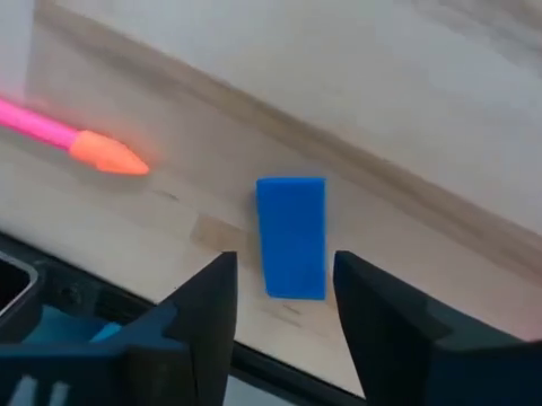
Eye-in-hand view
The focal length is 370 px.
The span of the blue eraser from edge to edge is 22 millimeters.
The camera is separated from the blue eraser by 122 millimeters.
